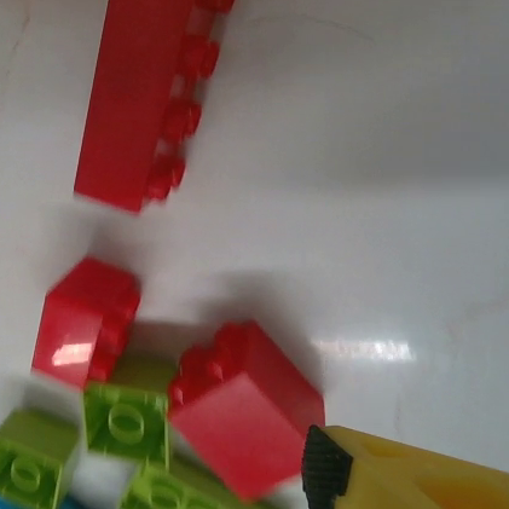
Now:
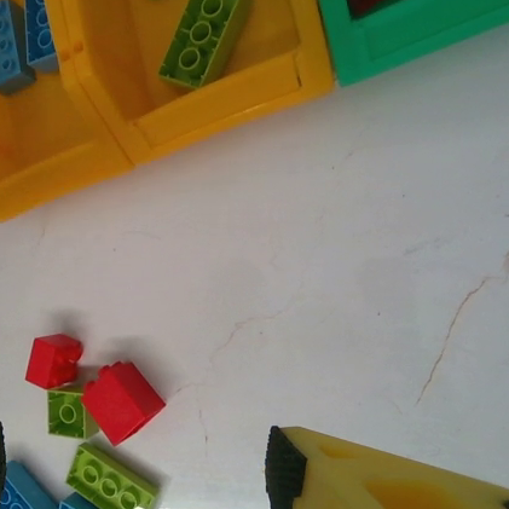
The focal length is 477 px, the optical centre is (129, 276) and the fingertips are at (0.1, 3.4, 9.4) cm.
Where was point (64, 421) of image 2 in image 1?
[121, 436]
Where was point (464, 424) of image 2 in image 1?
out of view
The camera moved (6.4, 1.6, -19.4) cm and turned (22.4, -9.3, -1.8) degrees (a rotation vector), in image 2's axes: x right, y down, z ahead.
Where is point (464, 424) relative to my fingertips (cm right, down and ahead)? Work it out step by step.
Same point in image 1: out of view, so can't triangulate
Depth ≈ 24.1 cm
Right of the camera ≈ 17.2 cm
Down from the camera ≈ 7.6 cm
From the fingertips = (right, down, depth) − fingertips = (17.2, 7.6, 24.1) − (0.1, 3.4, 9.4) = (17.1, 4.2, 14.7) cm
Between the fingers? no
